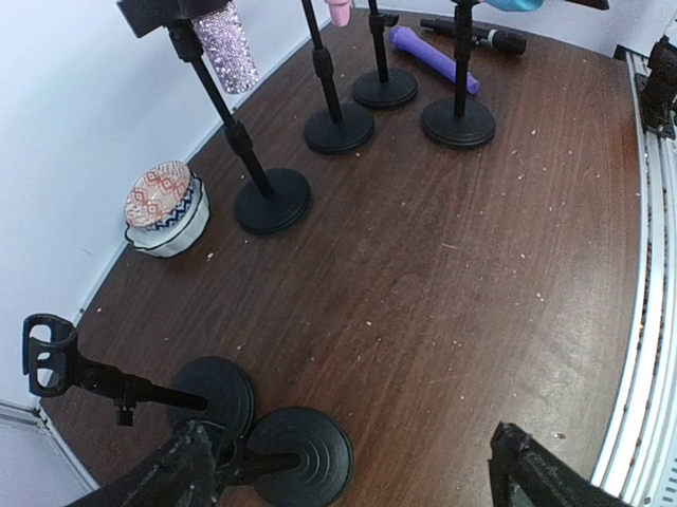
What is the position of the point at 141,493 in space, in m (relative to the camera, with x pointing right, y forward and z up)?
(-0.043, 0.055, -0.048)

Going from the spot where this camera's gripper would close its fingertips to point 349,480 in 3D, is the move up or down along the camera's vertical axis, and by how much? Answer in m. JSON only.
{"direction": "down", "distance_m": 0.157}

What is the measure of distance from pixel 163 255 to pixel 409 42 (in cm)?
56.8

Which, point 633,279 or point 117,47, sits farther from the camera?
point 117,47

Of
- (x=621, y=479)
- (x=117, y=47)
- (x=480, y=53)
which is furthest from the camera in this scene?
(x=480, y=53)

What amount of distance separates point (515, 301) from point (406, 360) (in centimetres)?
13.6

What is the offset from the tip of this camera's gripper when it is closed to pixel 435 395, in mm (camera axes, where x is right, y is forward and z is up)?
(86, 239, -78)

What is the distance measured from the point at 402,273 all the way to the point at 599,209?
0.933ft

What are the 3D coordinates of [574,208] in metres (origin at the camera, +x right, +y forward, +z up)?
(0.295, 0.397, 0.073)

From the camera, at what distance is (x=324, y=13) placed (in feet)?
2.472

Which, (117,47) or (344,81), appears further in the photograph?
(344,81)

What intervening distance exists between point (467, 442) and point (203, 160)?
56.9 centimetres

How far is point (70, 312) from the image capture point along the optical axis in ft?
1.541

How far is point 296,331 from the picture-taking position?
390 mm

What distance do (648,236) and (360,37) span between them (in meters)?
0.672

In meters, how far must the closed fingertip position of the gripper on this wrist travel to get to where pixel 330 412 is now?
0.269

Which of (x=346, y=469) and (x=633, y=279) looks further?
(x=633, y=279)

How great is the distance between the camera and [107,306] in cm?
45.8

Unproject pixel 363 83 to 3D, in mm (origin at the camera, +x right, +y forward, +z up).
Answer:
(26, 557, 309)

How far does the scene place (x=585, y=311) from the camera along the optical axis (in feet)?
1.107

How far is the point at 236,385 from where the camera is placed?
355 mm

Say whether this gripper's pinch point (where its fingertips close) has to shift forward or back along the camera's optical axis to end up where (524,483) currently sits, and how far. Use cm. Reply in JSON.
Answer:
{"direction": "back", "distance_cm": 2.2}

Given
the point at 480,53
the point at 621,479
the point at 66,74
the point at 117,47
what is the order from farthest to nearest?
the point at 480,53
the point at 117,47
the point at 66,74
the point at 621,479

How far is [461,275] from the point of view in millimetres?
386

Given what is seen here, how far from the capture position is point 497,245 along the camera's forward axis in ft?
1.295

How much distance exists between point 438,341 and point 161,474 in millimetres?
325

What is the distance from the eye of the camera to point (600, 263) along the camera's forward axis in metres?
0.358
